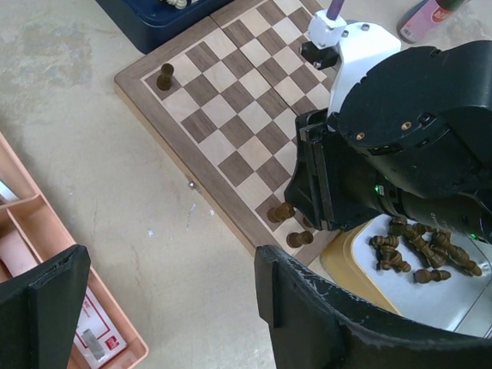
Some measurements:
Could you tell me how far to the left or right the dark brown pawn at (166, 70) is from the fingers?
0.9 inches to the left
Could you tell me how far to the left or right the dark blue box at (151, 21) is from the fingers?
1.5 inches to the left
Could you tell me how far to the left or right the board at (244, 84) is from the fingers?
2.5 inches to the right
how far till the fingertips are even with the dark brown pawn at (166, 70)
10.3 inches
